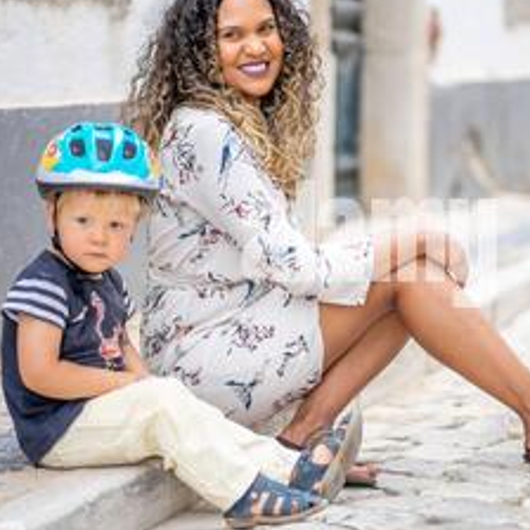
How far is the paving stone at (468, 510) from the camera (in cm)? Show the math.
Opposite edges: (415, 511), (515, 515)
Actual size ~ 24.6 cm
Size in the image = sqrt((515 - 415)**2 + (515 - 511)**2) = 100 px
Focal length ~ 1650 px
Depth = focal length * actual size / size in the image = 1650 * 24.6 / 100 = 405.9 cm
